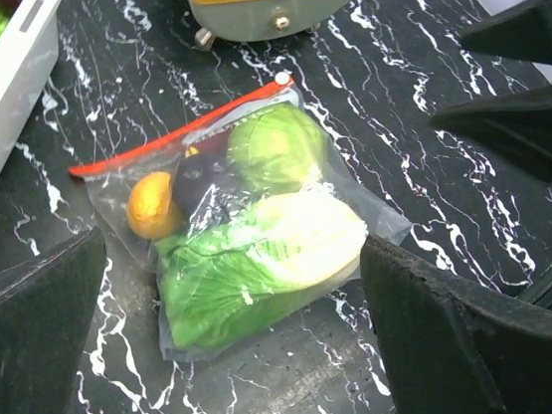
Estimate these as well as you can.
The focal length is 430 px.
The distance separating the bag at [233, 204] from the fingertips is 202 millimetres.
